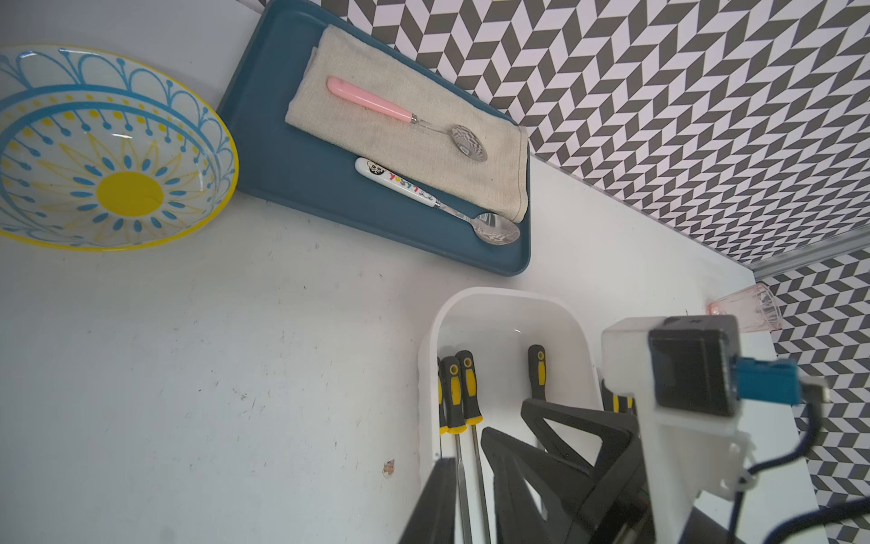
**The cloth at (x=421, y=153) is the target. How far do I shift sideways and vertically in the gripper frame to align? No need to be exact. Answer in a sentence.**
The alignment correction needed for the cloth at (x=421, y=153) in the gripper's own frame is 4 centimeters left and 6 centimeters up.

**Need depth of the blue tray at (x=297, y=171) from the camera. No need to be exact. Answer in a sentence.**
Looking through the camera, the blue tray is about 29 centimeters away.

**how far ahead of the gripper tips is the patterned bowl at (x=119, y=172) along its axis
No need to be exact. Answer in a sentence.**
Along the tool axis, the patterned bowl sits beyond the tool tip by 17 centimeters.

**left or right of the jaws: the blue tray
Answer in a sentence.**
Measured against the claw, the blue tray lies left.

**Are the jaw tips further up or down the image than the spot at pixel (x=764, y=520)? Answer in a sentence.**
The jaw tips are further up in the image.

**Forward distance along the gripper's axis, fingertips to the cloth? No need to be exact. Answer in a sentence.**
Along the gripper's pointing direction, the cloth lies ahead of the fingertips by 32 centimeters.

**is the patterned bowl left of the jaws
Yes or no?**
Yes.

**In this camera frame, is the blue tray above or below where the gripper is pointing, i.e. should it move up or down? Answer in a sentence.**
Pointing the TCP at the blue tray means moving it in the image up.

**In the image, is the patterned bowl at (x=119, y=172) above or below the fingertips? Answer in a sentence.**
In the image, the patterned bowl at (x=119, y=172) is above the fingertips.

